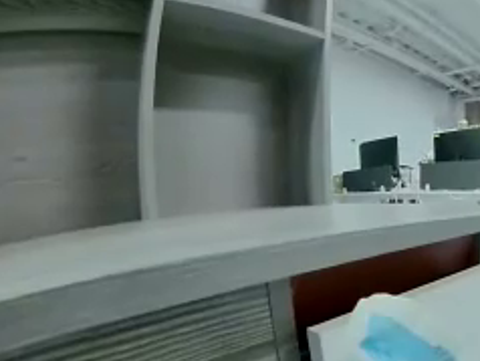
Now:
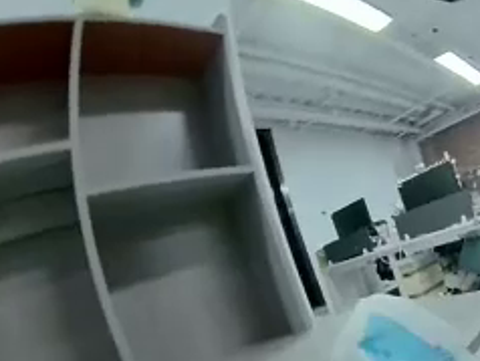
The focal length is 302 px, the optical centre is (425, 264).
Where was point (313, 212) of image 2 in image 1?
[343, 137]
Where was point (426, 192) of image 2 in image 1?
[461, 149]
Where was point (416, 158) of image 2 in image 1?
[460, 116]
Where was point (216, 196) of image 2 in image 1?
[279, 55]
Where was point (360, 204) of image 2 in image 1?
[391, 142]
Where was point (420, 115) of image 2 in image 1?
[477, 77]
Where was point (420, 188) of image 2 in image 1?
[456, 144]
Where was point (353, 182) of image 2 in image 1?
[392, 120]
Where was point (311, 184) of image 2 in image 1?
[349, 108]
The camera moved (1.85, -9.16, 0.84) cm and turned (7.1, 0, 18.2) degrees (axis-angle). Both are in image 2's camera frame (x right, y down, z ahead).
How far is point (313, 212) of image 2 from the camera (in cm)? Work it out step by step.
Same point in image 1: (343, 137)
Lens distortion: too large to triangulate
Depth ≈ 395.1 cm
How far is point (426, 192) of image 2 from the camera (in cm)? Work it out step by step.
Same point in image 1: (461, 149)
Lens distortion: small
Without the rotation = (461, 149) rotated by (-7.1, 0, -18.2) degrees = (429, 184)
Shift in y = 184 - 192 = -8 px, too small to triangulate
Depth ≈ 271.5 cm
